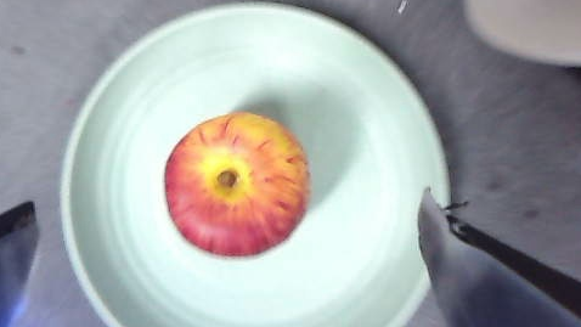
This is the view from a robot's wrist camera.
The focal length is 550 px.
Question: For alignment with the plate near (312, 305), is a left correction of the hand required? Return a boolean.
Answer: False

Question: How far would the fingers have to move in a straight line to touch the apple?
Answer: Around 10.8 cm, I'd say.

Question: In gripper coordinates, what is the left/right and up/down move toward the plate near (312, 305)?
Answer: It's 4.3 cm to the right and 13.3 cm down in the gripper's frame.

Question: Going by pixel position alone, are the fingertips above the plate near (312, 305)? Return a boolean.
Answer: True.

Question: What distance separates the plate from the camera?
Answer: The depth is 29.8 cm.

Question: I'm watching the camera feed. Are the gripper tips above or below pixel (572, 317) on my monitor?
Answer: In the photo, the gripper tips are above pixel (572, 317).

